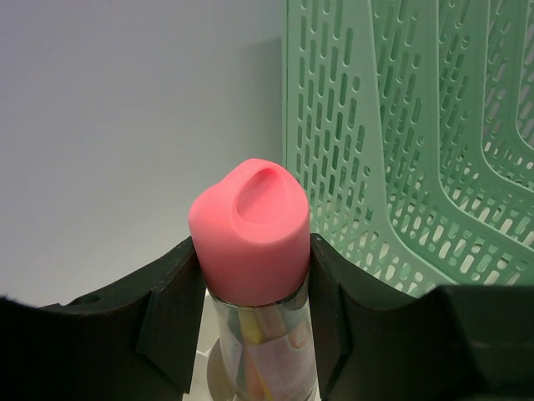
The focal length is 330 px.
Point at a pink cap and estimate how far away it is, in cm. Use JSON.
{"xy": [249, 221], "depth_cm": 10.4}
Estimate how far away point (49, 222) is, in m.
0.268
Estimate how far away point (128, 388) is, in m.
0.071
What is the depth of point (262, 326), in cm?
12.7
